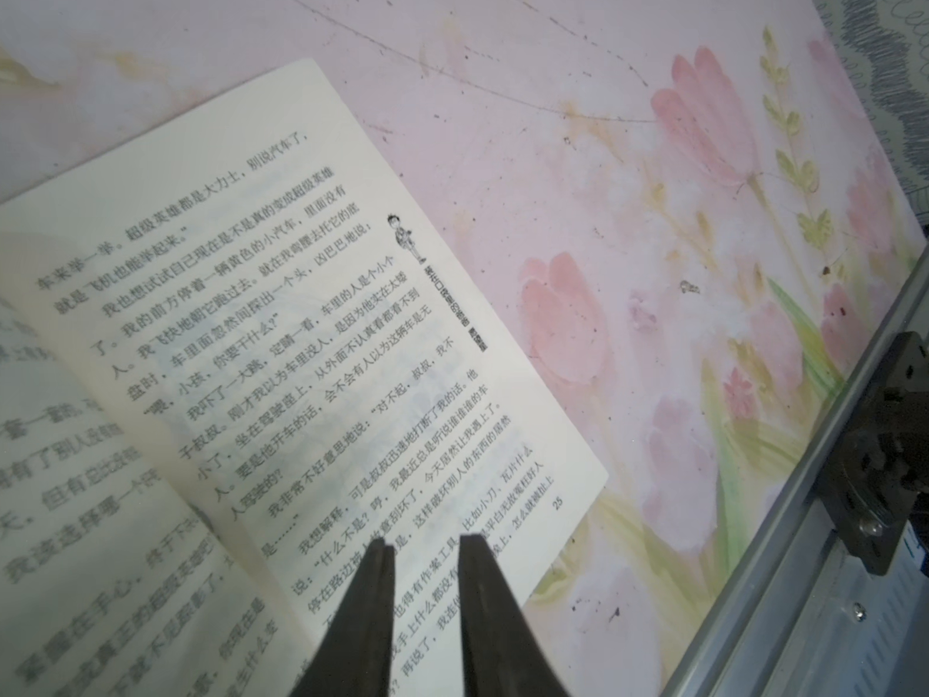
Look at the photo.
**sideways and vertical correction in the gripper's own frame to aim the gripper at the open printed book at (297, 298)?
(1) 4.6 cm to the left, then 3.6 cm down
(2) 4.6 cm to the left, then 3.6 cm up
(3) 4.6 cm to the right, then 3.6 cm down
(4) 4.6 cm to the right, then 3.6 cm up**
2

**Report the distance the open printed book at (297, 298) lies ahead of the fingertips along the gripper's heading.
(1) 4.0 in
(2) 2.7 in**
2

